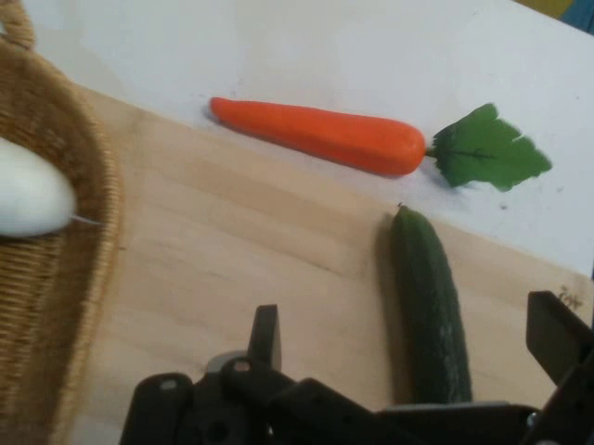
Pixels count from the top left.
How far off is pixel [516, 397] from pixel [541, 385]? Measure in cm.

~2.2 centimetres

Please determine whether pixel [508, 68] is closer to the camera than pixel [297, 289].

Nope

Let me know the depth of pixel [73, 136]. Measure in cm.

~35.4 centimetres

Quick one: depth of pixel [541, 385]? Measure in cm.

~40.8 centimetres

